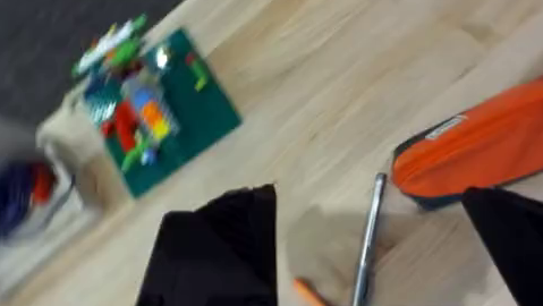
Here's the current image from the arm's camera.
The surface at (x=272, y=129) lies at roughly 48.3 cm from the camera.
In this image, the depth of the surface at (x=101, y=286) is roughly 48.5 cm.
A string stretched from the surface at (x=262, y=83) to the surface at (x=101, y=286) would measure 30.7 cm.
Relative to the camera, the surface at (x=200, y=231) sits at a depth of 13.0 cm.
In camera coordinates, the surface at (x=320, y=7) has a depth of 50.6 cm.
The 3D distance between the surface at (x=272, y=129) and the surface at (x=92, y=121) comes to 24.3 cm.
As far as I can tell, the surface at (x=92, y=121) is 54.3 cm from the camera.
